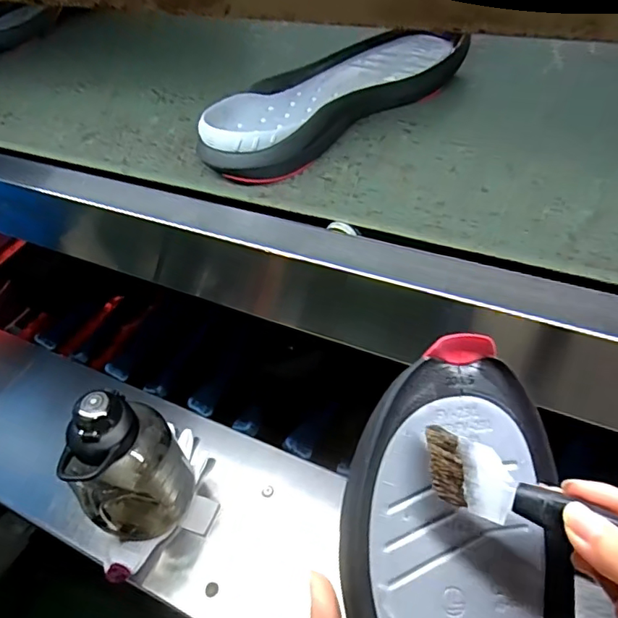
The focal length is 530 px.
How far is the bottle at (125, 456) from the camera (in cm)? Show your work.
Edge pixels: (121, 394), (121, 540)
Actual size ≈ 17.9 cm
Size in pixels = 540 - 394 = 146 px
Distance from the camera = focal length × actual size / size in pixels = 530 × 17.9 / 146 = 65.0 cm
